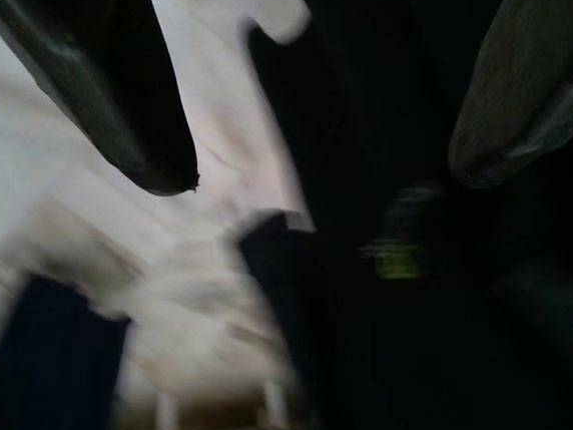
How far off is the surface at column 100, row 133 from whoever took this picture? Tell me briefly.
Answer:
About 6.8 centimetres from the camera.
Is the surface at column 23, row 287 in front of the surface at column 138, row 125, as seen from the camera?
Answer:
No.
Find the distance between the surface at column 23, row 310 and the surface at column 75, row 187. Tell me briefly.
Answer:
About 26.2 centimetres apart.
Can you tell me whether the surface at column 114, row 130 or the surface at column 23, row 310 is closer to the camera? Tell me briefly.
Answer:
Looks like the surface at column 114, row 130.
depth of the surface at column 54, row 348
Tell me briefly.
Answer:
About 80.1 centimetres.
